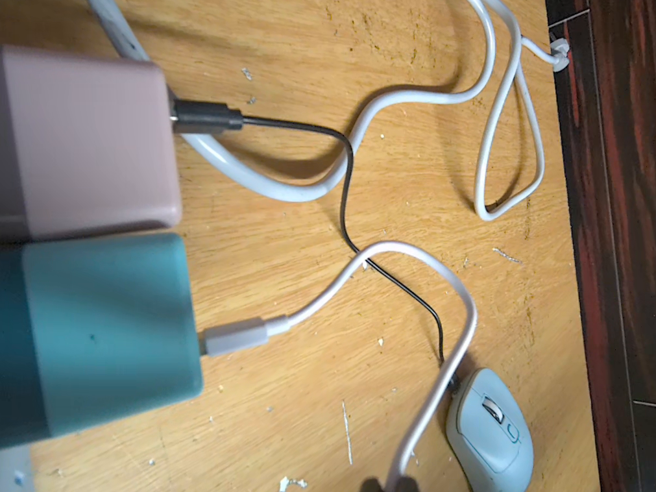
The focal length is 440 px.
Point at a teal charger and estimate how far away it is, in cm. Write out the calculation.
Location: (80, 335)
Opposite edges: (62, 240), (90, 427)
Size in the image = sqrt((90 - 62)**2 + (427 - 240)**2) = 189 px
Real size ~ 4.0 cm
Depth = focal length * real size / size in the image = 440 * 4.0 / 189 = 9.3 cm
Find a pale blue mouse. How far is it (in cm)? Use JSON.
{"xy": [492, 439], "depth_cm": 29.1}
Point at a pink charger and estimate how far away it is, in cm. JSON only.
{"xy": [59, 147], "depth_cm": 9.8}
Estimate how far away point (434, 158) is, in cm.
30.7
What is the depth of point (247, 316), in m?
0.19
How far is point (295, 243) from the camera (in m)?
0.21
